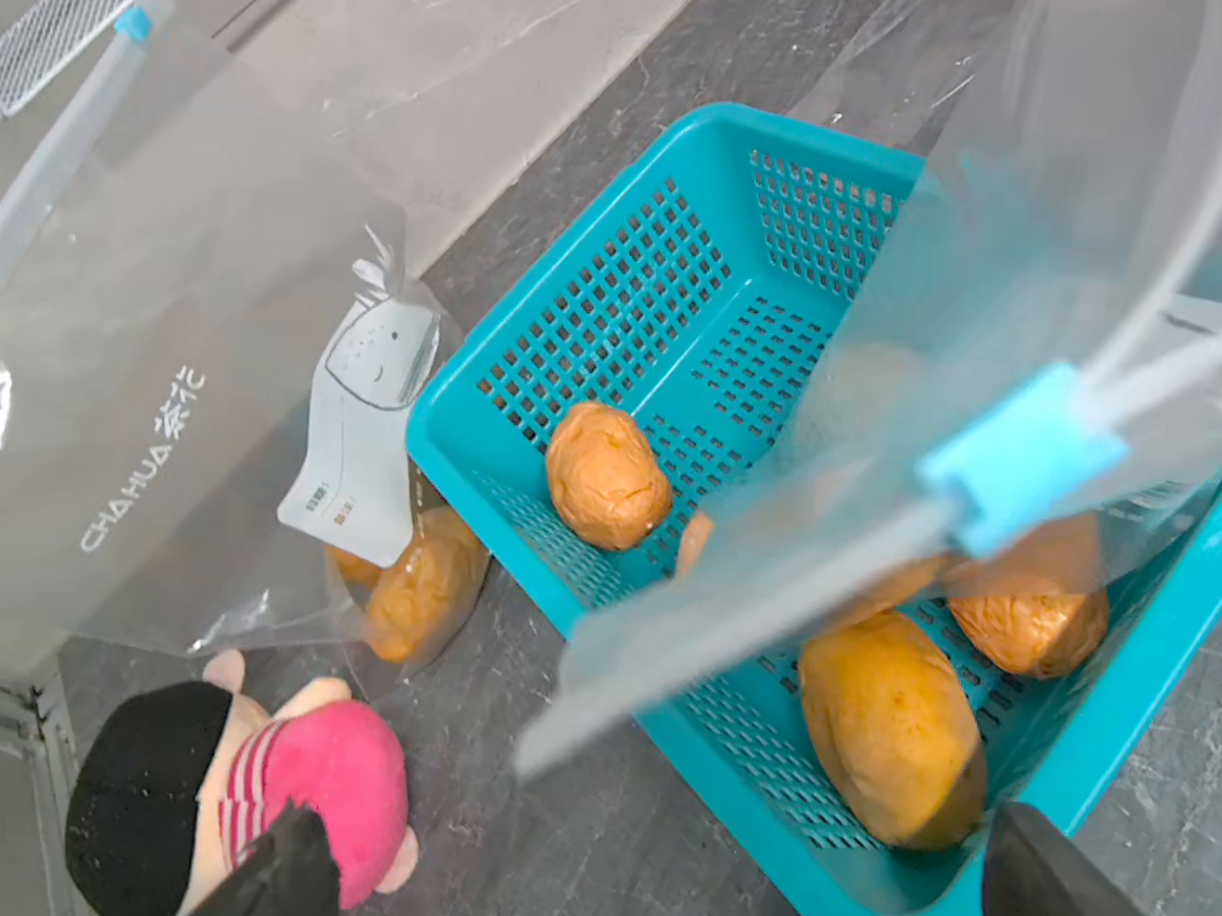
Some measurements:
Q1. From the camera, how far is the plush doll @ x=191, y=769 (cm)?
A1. 42.0

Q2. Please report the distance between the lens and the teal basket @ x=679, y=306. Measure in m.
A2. 0.517

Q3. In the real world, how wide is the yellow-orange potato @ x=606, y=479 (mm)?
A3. 59

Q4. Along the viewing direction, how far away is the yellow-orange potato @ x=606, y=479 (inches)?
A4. 17.1

